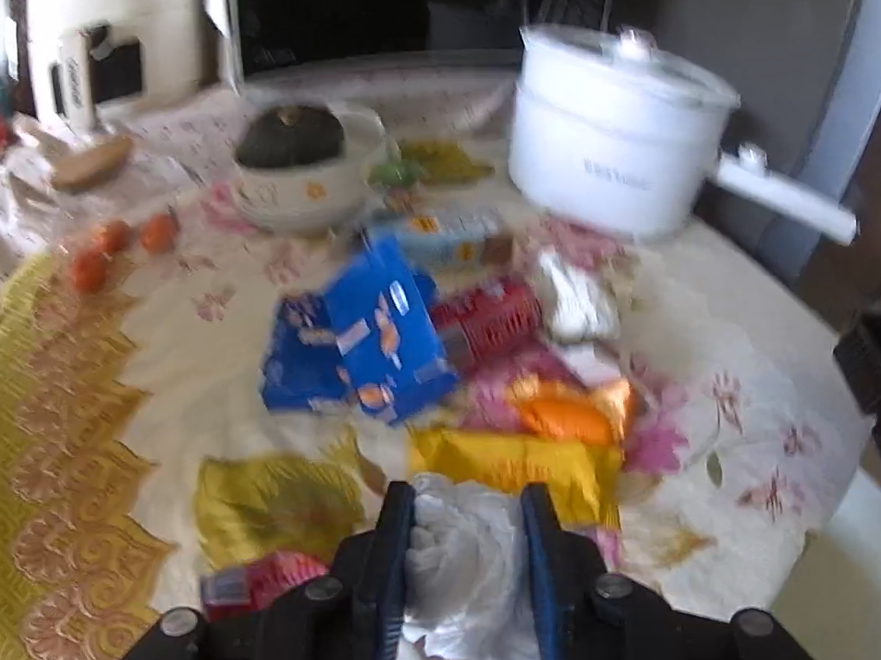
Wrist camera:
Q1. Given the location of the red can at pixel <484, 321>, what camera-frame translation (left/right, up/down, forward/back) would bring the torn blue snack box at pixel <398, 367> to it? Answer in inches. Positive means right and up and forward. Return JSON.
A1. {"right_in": 2.0, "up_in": 1.1, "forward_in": 1.0}

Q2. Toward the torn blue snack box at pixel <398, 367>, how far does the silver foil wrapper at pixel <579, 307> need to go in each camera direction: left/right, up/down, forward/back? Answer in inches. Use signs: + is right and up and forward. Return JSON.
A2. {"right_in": -4.6, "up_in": -1.7, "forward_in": -2.1}

